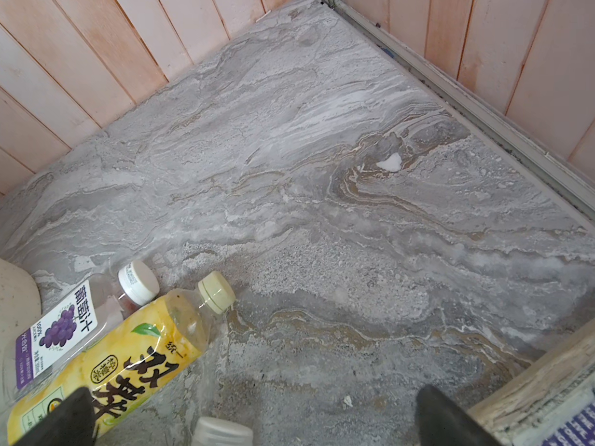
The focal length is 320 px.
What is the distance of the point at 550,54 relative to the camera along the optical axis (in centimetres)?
29.2

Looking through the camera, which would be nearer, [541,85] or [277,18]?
[541,85]

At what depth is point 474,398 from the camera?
8.79 inches

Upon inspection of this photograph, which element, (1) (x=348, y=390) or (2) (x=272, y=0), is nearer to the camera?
(1) (x=348, y=390)

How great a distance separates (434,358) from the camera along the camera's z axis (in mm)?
237

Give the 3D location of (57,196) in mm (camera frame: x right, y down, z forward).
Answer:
(-351, -36, 427)

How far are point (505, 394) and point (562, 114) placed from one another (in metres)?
0.232

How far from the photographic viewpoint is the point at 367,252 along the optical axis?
0.923 feet

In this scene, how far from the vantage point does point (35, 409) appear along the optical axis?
22.2cm

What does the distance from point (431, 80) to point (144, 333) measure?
405mm

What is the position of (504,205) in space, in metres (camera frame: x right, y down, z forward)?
(0.155, -0.013, 0.272)

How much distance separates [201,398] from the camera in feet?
0.852

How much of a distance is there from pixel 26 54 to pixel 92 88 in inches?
3.49

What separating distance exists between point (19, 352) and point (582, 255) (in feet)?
1.515

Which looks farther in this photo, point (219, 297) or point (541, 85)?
point (541, 85)

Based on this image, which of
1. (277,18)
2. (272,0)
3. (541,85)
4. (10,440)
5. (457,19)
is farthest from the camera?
(272,0)

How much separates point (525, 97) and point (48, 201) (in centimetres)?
58.5

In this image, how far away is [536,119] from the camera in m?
0.333

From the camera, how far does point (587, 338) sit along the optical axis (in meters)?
0.205

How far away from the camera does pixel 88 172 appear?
0.432 meters

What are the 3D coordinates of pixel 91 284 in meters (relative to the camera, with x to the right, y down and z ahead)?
(-0.198, 0.056, 0.286)

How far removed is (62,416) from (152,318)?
171mm

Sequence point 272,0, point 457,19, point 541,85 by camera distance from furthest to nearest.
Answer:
point 272,0 > point 457,19 > point 541,85
